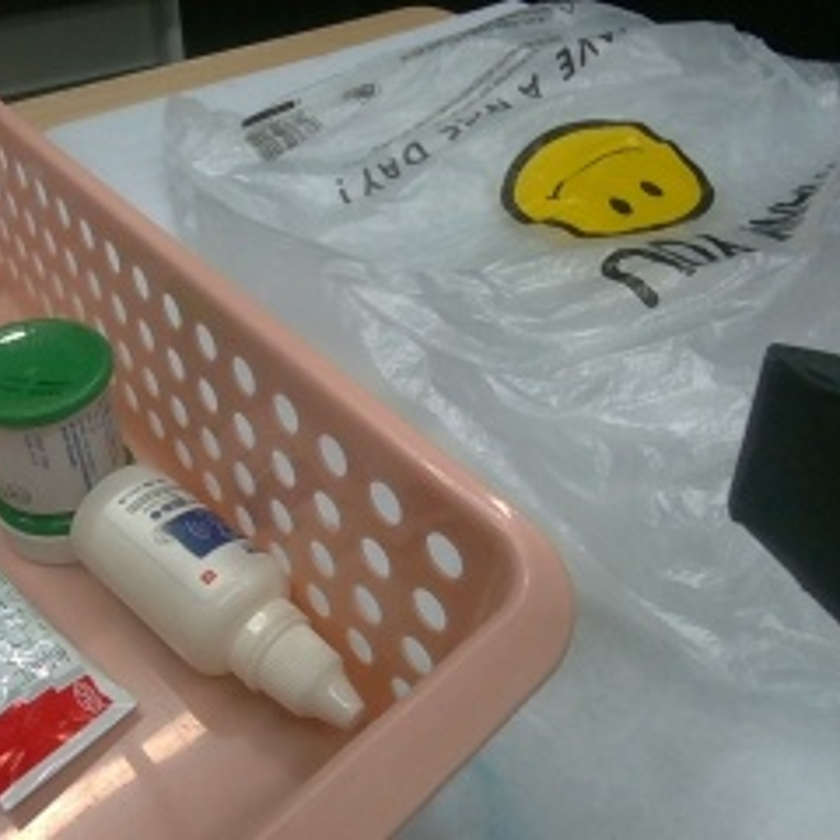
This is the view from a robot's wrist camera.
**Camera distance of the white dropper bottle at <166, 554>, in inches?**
Looks like 6.9 inches.

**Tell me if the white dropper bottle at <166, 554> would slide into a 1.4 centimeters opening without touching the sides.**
no

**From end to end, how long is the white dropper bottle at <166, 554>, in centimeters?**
That's around 8.1 centimeters.

